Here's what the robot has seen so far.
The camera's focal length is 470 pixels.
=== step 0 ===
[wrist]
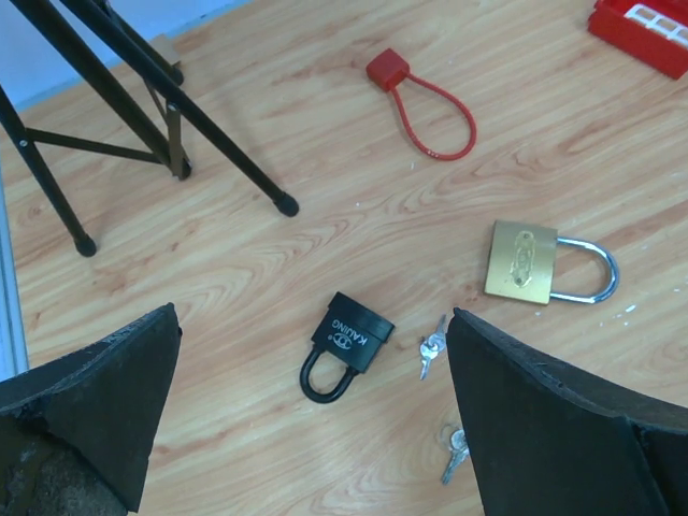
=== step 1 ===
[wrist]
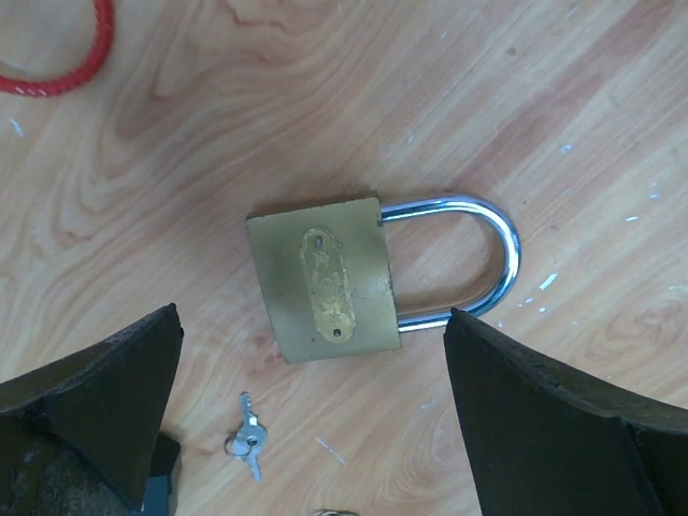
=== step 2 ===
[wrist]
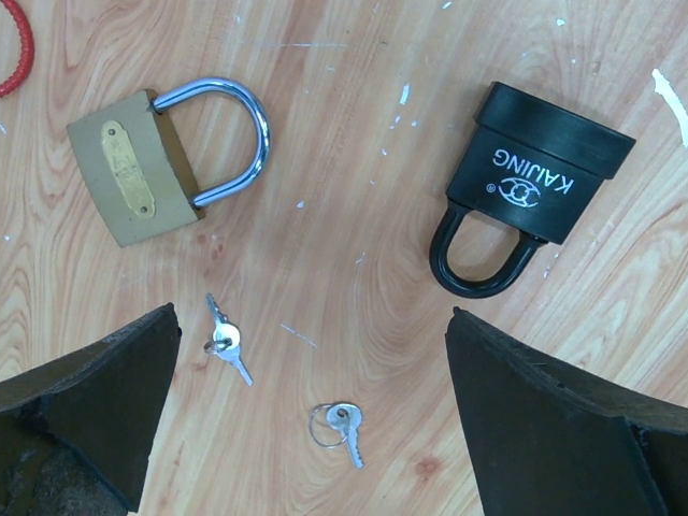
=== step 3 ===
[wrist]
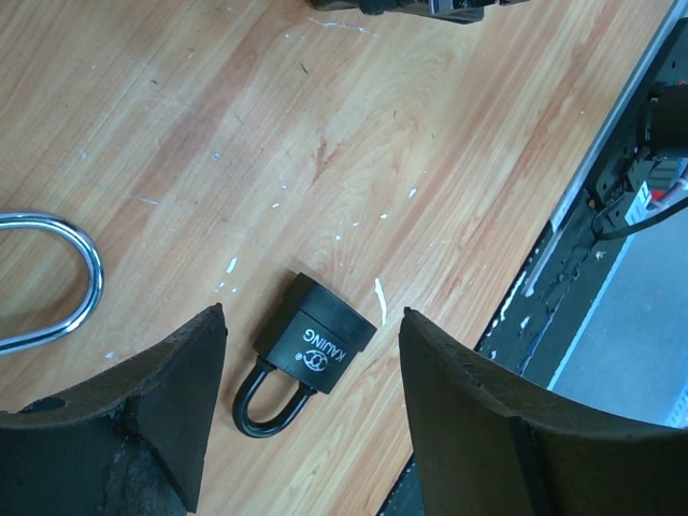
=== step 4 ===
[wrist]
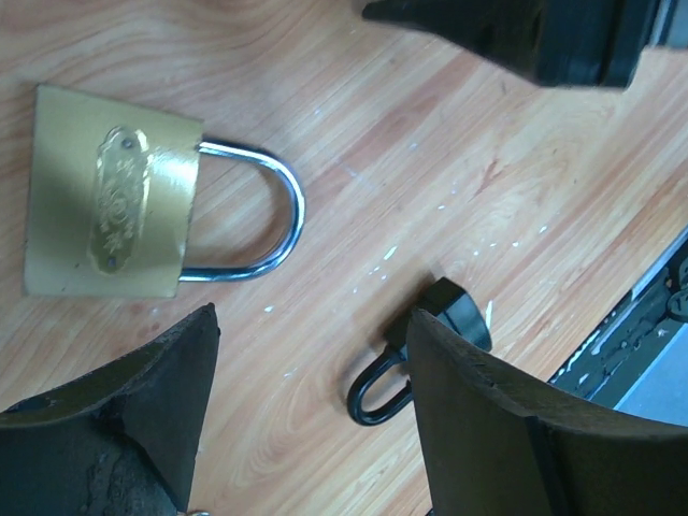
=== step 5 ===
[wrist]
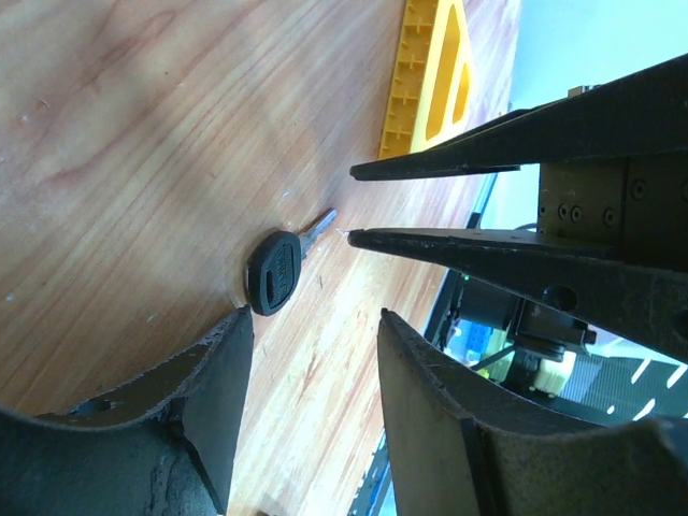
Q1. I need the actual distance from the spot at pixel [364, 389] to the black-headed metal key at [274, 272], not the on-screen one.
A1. It comes to 18.5 centimeters.

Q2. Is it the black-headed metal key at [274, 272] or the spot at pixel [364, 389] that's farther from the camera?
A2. The spot at pixel [364, 389], by depth.

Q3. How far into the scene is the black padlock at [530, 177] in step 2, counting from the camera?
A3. About 18.5 centimeters from the camera.

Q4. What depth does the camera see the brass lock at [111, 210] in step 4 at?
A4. Roughly 14.7 centimeters from the viewpoint.

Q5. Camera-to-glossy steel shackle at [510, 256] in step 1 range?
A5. Around 18.4 centimeters.

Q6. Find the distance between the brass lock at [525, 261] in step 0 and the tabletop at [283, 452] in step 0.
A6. Roughly 25.5 centimeters.

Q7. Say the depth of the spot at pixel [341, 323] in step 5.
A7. Maybe 24.0 centimeters.

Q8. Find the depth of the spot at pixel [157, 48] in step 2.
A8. It's about 22.0 centimeters away.

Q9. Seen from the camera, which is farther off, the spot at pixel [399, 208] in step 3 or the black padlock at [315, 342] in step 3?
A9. The spot at pixel [399, 208] in step 3, it's more distant.

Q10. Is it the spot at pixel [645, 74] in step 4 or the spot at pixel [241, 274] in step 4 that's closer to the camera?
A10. The spot at pixel [241, 274] in step 4, I think.

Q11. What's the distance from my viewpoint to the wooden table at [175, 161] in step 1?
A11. Approximately 17.6 centimeters.

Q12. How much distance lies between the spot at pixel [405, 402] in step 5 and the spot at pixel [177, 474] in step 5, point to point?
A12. Straight line: 5.0 centimeters.

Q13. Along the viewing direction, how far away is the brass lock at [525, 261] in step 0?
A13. Its depth is about 39.1 centimeters.

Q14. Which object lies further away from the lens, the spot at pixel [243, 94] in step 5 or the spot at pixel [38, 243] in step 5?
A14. The spot at pixel [243, 94] in step 5 sits farther back.

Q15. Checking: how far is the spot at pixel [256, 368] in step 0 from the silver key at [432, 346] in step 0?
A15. approx 15.4 centimeters

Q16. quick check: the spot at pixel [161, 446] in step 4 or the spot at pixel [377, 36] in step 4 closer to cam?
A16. It's the spot at pixel [161, 446] in step 4.

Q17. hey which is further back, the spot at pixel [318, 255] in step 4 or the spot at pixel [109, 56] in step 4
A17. It would be the spot at pixel [318, 255] in step 4.

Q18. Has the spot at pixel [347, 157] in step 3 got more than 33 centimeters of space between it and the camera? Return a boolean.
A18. false

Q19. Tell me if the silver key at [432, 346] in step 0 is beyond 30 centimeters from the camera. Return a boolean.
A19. true

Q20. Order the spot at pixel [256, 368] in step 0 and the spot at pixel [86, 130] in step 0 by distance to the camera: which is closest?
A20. Closer: the spot at pixel [256, 368] in step 0

